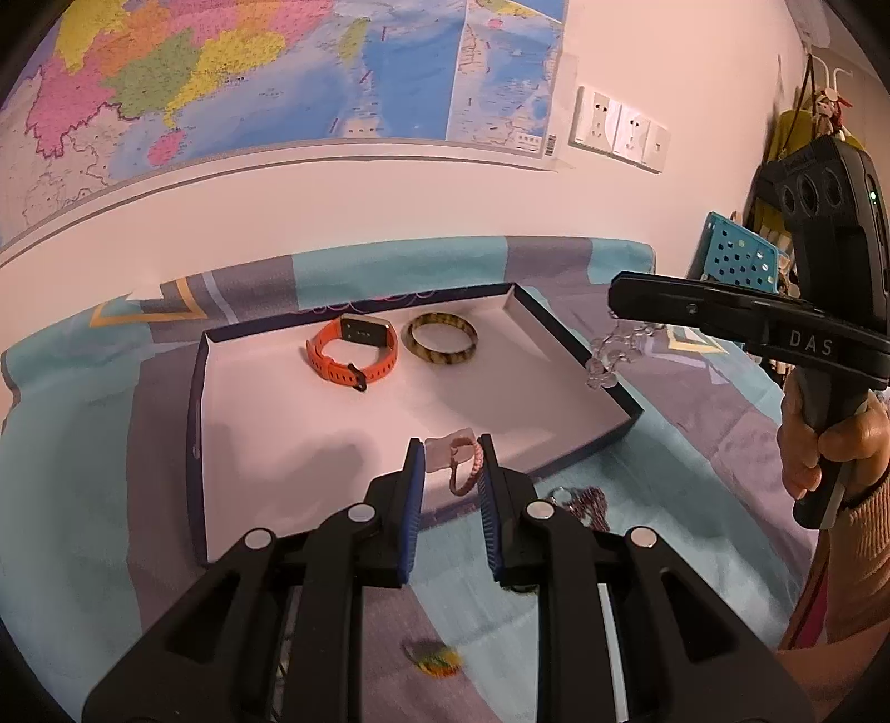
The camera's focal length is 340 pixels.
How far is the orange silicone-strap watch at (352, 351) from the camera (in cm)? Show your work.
True span ≈ 6.9 cm
Edges: (320, 376), (391, 324)
Apparent span = √((391 − 320)² + (376 − 324)²) = 88 px
Depth = focal length × true span / apparent span = 340 × 6.9 / 88 = 26.7 cm
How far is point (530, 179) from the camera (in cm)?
38.2
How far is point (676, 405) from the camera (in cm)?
27.9
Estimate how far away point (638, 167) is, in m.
0.44
